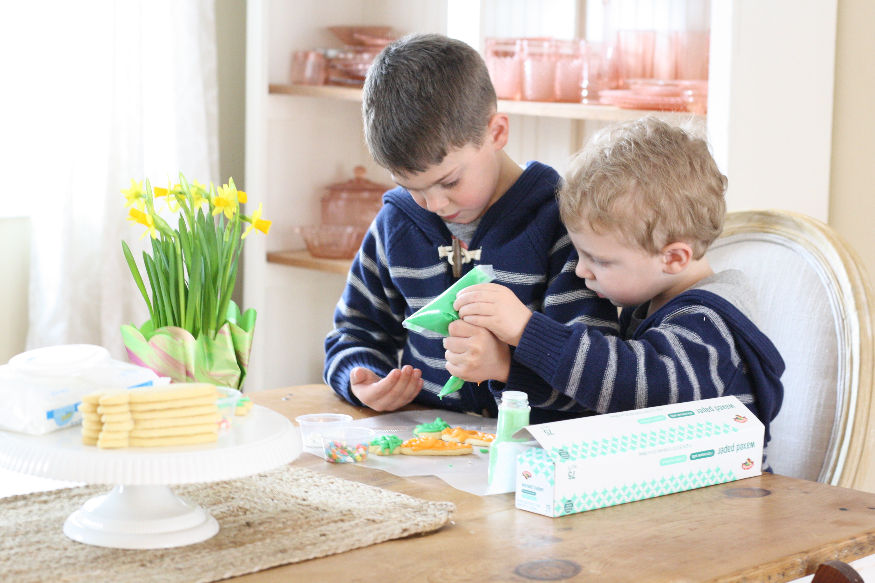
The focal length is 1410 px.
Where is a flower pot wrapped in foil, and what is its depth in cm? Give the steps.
Pixel: (195, 350)
Opposite edges: (129, 350), (251, 347)
Apparent size = √((251 − 129)² + (350 − 347)²) = 122 px
Physical size ≈ 14.5 cm
Distance = focal length × physical size / apparent size = 1410 × 14.5 / 122 = 167.6 cm
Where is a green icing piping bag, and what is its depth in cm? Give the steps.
Pixel: (447, 314)
Opposite edges: (438, 396), (479, 265)
Apparent size = √((479 − 438)² + (396 − 265)²) = 137 px
Physical size ≈ 16.7 cm
Distance = focal length × physical size / apparent size = 1410 × 16.7 / 137 = 171.9 cm
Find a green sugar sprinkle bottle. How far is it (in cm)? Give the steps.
Pixel: (508, 422)
Opposite edges: (489, 483), (521, 391)
Apparent size = √((521 − 489)² + (483 − 391)²) = 97 px
Physical size ≈ 10.6 cm
Distance = focal length × physical size / apparent size = 1410 × 10.6 / 97 = 154.1 cm
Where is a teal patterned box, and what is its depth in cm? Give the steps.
Pixel: (637, 454)
Opposite edges: (516, 477), (763, 432)
Apparent size = √((763 − 516)² + (477 − 432)²) = 251 px
Physical size ≈ 26.7 cm
Distance = focal length × physical size / apparent size = 1410 × 26.7 / 251 = 150.0 cm
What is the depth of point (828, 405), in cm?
182.3
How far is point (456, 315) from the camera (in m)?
1.709
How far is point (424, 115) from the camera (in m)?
1.787
